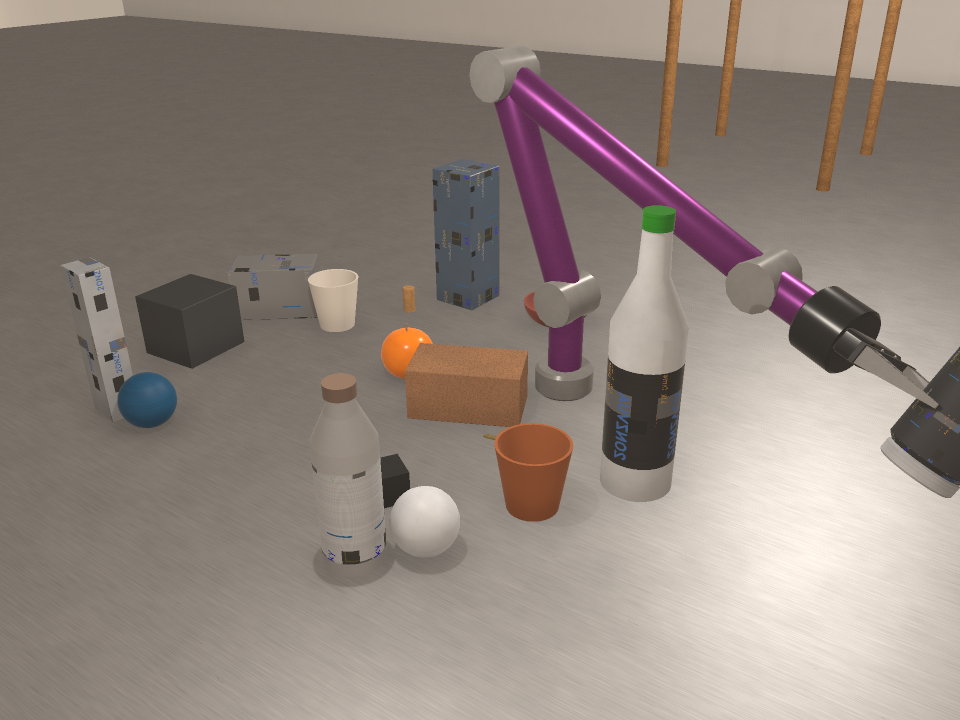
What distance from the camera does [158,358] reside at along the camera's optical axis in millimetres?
1202

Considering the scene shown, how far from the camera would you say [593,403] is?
3.547ft

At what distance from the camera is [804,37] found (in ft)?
10.541

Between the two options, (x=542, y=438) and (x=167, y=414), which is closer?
(x=542, y=438)

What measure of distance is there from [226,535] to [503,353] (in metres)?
0.390

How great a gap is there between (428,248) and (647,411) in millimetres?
823

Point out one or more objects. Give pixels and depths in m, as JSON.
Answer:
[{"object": "ball", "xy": [147, 400], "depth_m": 1.000}, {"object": "cup", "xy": [336, 299], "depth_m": 1.241}]

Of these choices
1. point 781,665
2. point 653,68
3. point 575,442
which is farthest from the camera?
point 653,68

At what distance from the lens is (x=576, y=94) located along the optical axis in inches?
115.07

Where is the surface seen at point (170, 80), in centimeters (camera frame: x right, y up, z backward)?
(-115.9, 104.7, -324.5)

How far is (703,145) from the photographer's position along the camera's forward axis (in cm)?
226.9

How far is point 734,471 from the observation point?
947 millimetres

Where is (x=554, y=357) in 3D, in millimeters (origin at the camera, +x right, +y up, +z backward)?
(93, 3, -1078)

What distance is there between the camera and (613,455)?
89.0cm

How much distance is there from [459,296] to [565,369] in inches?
12.46

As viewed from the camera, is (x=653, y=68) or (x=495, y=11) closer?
(x=653, y=68)

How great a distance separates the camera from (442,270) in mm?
1343

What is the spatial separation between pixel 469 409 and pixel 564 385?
0.417 ft
